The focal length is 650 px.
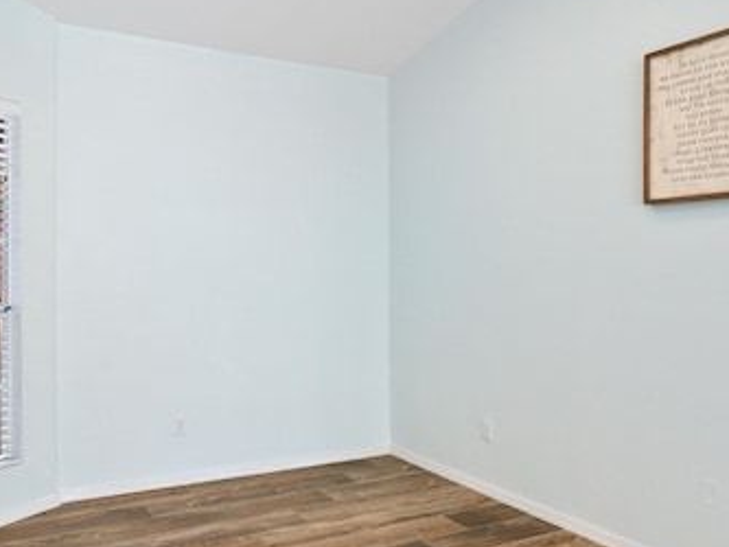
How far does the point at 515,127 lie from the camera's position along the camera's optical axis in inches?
138

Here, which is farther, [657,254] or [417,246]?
[417,246]

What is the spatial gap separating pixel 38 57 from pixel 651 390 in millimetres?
3215

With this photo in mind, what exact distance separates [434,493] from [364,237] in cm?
163

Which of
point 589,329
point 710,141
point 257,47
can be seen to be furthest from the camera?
point 257,47

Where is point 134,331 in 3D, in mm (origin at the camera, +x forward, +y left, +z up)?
(3475, 1272, -319)

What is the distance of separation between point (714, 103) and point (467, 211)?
4.58ft

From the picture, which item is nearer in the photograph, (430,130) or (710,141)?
(710,141)

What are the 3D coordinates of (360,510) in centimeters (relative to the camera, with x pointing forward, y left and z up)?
(338, 4, -121)

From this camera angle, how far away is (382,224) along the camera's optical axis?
173 inches

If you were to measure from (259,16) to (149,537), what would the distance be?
2.70 meters

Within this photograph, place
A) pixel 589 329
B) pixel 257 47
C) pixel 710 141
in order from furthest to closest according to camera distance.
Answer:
1. pixel 257 47
2. pixel 589 329
3. pixel 710 141

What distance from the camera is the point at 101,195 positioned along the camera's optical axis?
335 cm

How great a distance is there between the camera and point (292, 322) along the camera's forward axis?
4.06 metres

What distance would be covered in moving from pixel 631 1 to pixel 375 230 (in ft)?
6.55

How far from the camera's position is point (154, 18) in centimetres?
332

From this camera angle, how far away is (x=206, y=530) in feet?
9.94

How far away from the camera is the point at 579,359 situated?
10.5 ft

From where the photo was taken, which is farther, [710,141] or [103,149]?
[103,149]

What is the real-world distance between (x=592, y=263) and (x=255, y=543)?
1994 millimetres

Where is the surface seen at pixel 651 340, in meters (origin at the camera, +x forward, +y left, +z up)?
(2.91, -1.19, -0.28)

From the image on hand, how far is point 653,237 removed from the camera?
291 cm

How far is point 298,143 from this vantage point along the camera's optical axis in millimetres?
4064
